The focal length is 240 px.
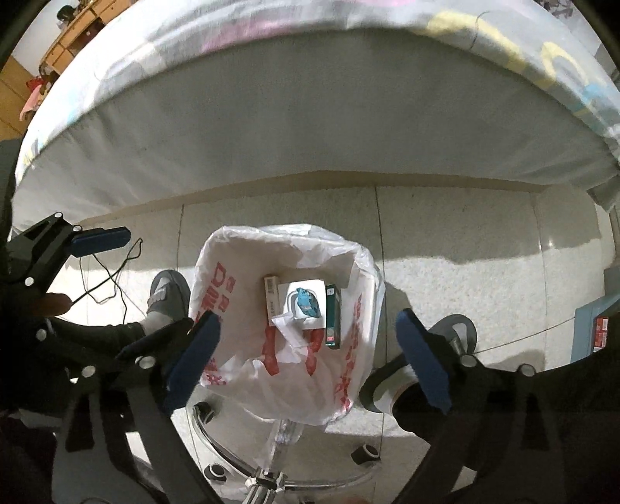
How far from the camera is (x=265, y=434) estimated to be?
0.437 m

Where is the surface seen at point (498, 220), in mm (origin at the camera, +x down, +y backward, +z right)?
(-71, -458, 473)

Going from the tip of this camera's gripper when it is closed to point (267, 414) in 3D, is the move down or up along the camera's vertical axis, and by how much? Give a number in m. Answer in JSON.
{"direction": "down", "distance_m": 0.167}

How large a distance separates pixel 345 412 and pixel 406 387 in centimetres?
13.9

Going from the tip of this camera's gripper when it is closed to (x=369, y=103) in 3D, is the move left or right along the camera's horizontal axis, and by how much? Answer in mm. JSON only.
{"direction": "right", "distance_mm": 50}

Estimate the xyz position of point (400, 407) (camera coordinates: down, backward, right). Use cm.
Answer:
(23.5, -27.9, 13.5)

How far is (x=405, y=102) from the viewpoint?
0.544 ft

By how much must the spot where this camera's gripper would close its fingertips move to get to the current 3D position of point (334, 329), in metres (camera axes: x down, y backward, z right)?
(0.108, -0.284, 0.044)

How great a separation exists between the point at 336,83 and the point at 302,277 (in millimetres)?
356

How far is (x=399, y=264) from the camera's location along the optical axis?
47.6 centimetres

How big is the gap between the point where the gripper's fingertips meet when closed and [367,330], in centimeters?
14.7

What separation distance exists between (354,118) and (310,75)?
2.72 inches

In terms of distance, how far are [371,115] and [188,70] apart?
6.36 inches

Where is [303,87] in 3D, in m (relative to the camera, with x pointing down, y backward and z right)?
(-0.126, -0.156, -0.005)

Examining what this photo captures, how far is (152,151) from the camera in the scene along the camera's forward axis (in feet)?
0.691

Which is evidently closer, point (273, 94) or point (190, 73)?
point (190, 73)

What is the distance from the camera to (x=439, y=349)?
7.6cm

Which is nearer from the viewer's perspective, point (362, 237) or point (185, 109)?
point (185, 109)

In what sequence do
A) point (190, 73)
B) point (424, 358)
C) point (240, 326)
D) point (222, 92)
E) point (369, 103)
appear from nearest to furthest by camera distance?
point (424, 358)
point (190, 73)
point (222, 92)
point (369, 103)
point (240, 326)

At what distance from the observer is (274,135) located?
0.733ft

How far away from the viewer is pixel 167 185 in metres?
0.302

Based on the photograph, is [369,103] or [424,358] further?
[369,103]

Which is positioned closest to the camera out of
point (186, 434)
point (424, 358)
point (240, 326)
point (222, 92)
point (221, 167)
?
point (424, 358)

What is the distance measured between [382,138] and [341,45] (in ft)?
0.429

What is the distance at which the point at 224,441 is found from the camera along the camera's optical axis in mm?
442

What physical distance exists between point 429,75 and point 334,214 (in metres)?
0.396

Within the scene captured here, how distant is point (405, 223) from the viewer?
19.31 inches
